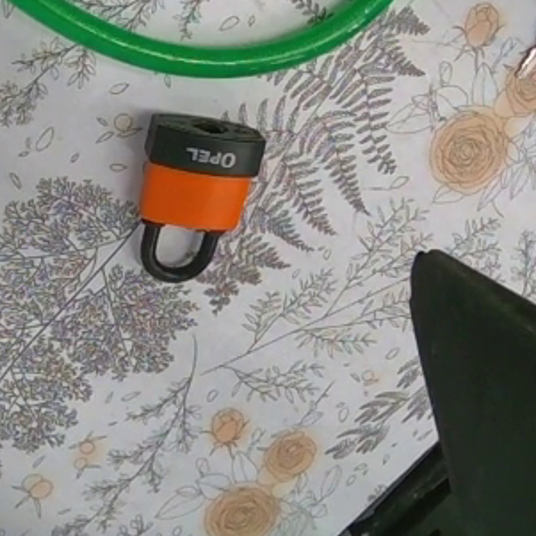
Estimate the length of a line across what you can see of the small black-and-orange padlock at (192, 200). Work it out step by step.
Physical size: about 4.0 cm
Edge pixels: (143, 193), (242, 208)
Apparent size = sqrt((242 - 143)^2 + (208 - 193)^2) = 100 px
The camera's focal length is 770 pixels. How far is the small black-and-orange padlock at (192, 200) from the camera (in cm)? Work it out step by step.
Depth = focal length * physical size / apparent size = 770 * 4.0 / 100 = 30.8 cm
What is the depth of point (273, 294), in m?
0.353
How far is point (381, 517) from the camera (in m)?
0.409
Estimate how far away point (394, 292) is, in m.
0.366
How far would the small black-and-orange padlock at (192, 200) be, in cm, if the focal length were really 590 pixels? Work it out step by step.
Depth = focal length * physical size / apparent size = 590 * 4.0 / 100 = 23.6 cm
